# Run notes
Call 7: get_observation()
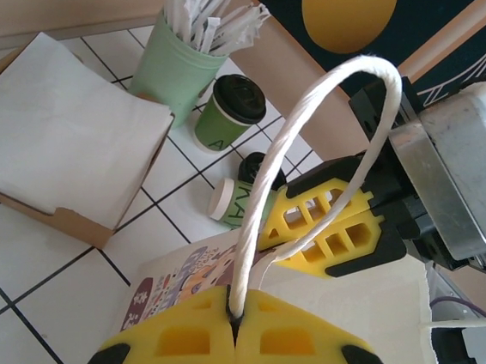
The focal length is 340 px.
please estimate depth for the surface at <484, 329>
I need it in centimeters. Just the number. 44.5
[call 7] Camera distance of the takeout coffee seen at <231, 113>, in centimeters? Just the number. 48.2
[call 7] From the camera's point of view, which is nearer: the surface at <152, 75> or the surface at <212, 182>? surface at <152, 75>
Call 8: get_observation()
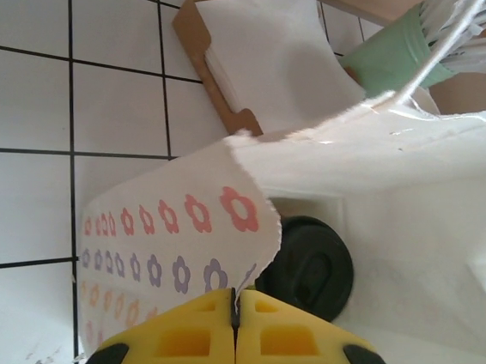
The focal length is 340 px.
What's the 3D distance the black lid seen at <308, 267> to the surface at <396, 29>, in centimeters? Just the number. 35.9
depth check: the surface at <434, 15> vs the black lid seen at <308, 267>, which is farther surface at <434, 15>
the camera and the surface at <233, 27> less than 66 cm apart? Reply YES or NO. YES.
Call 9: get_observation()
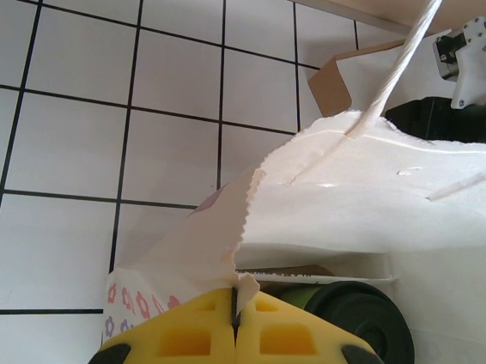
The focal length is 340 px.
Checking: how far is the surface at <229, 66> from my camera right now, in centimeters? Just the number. 40.6
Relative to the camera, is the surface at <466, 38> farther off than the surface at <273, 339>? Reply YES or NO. YES.
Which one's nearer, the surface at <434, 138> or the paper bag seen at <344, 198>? paper bag seen at <344, 198>
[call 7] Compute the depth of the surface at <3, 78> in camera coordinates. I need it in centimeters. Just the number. 38.2
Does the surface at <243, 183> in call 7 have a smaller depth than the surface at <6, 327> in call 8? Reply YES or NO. NO.
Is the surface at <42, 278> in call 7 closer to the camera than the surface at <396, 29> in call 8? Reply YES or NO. YES.
